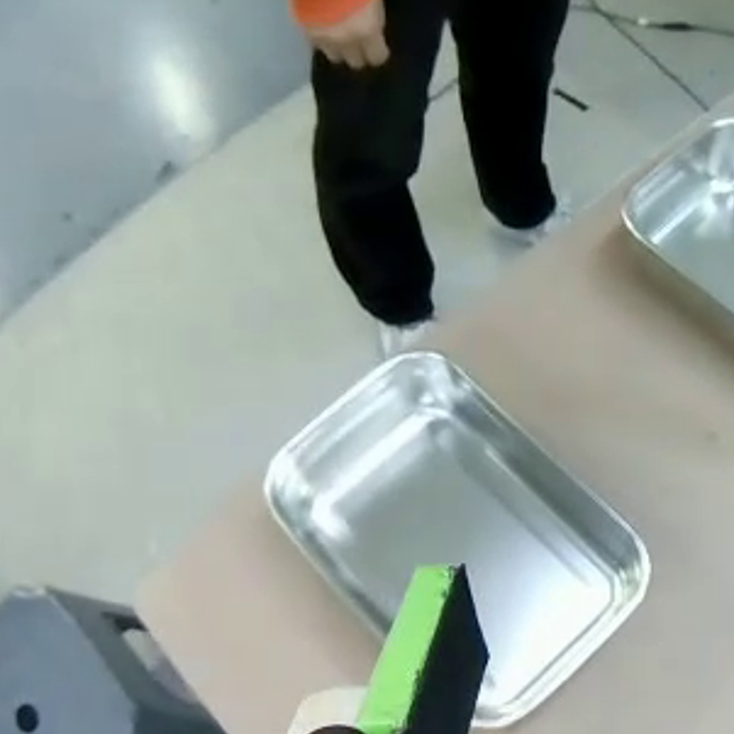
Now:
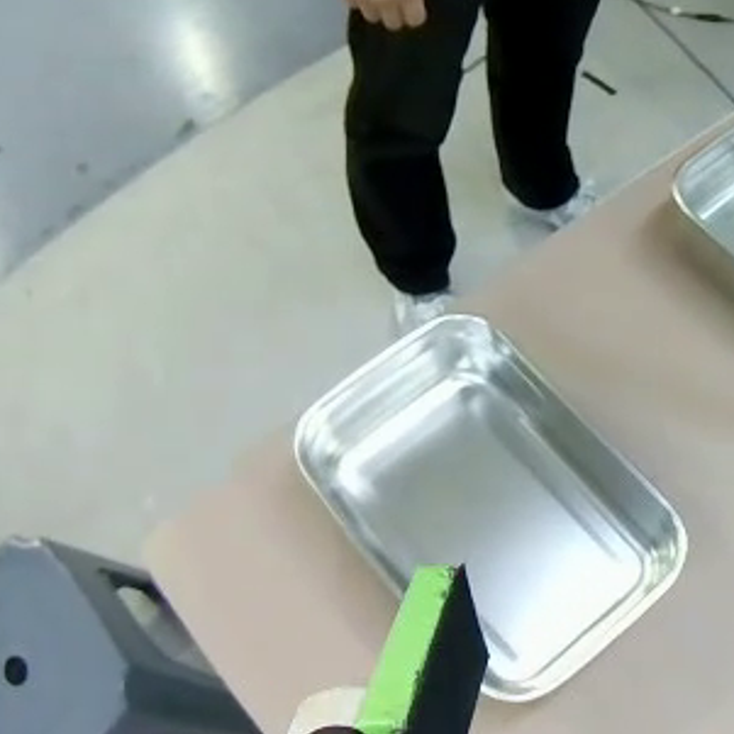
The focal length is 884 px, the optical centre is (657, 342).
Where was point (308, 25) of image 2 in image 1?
[279, 62]
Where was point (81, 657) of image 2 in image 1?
[90, 701]
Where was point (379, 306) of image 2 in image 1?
[363, 337]
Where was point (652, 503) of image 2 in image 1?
[615, 526]
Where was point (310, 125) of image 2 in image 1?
[288, 160]
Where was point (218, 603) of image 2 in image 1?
[206, 645]
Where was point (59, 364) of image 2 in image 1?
[55, 412]
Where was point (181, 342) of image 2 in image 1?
[173, 383]
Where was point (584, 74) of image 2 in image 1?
[555, 92]
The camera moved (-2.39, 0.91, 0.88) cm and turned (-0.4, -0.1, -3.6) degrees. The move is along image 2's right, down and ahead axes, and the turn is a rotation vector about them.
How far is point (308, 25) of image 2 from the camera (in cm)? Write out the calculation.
Match in image 1: (279, 62)
Lens distortion: too large to triangulate
Depth by eye ≈ 183.2 cm
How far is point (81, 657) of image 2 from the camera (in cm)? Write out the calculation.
Match in image 1: (90, 701)
Lens distortion: too large to triangulate
Depth by eye ≈ 75.5 cm
